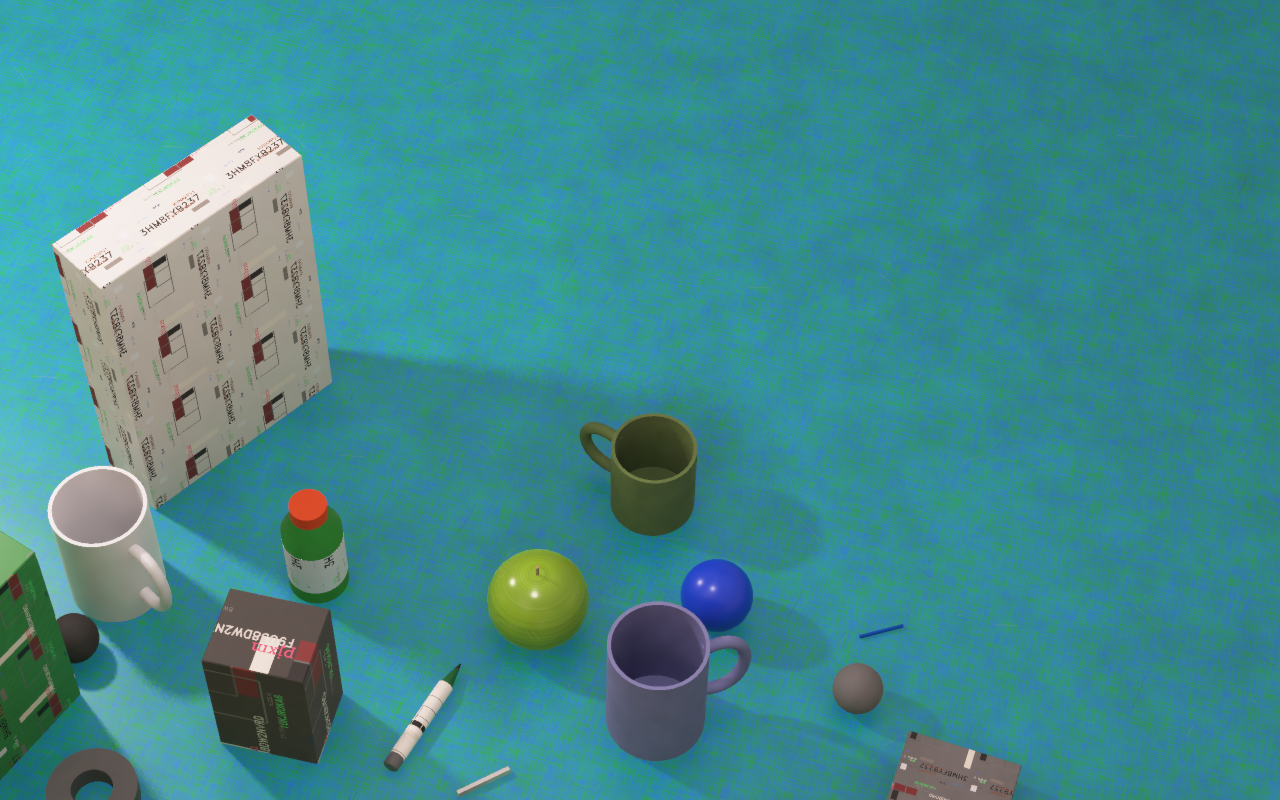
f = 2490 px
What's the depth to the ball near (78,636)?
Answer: Around 1.95 m.
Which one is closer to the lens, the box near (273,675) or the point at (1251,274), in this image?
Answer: The box near (273,675).
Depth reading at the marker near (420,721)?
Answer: Around 1.94 m.
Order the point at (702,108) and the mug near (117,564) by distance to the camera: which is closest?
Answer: The mug near (117,564).
